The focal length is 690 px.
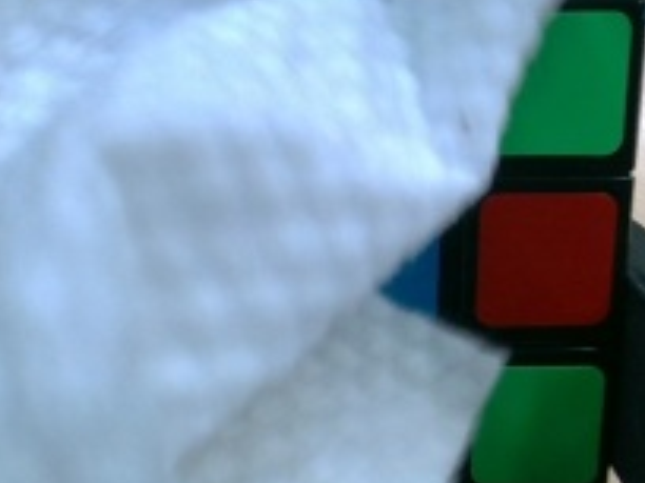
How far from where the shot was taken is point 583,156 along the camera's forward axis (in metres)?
0.08

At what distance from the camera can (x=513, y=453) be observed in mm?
87

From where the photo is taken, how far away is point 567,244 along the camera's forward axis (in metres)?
0.08

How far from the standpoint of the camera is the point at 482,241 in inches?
3.16

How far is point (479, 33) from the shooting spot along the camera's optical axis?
73 millimetres

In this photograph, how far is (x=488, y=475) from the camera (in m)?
0.09

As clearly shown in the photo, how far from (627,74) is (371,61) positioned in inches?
1.21

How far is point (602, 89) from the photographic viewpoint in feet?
0.26

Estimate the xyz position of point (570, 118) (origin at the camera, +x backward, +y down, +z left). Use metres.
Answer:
(-0.078, -0.014, -0.028)

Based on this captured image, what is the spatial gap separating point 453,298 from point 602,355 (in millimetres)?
20

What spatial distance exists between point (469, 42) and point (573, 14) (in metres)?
0.01

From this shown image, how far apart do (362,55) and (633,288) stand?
0.04 metres

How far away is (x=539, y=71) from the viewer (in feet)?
0.25

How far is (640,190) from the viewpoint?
31.8 cm

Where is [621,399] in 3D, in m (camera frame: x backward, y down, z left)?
(-0.086, 0.019, -0.036)

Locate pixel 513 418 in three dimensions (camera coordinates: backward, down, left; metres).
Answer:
(-0.086, 0.021, -0.023)

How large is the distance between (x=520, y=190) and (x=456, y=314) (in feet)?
0.05
